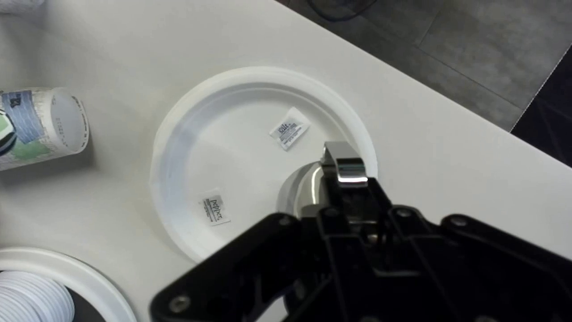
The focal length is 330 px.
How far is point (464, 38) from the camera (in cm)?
109.5
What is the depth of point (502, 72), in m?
1.123
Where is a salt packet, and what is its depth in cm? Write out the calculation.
Position in the image: (289, 129)
Edges: (277, 141), (303, 114)
Size in pixels = √((303 − 277)² + (141 − 114)²) = 37 px
Physical size ≈ 3.8 cm
Depth = focal length × physical size ÷ size in pixels = 330 × 3.8 ÷ 37 = 33.9 cm
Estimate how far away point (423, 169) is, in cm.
34.0
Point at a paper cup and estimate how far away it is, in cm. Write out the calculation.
Position in the image: (44, 121)
Edges: (38, 88), (45, 160)
Size in pixels = √((45 − 38)² + (160 − 88)²) = 72 px
Physical size ≈ 6.2 cm
Depth = focal length × physical size ÷ size in pixels = 330 × 6.2 ÷ 72 = 28.4 cm
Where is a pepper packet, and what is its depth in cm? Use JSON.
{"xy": [214, 208], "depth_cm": 35.0}
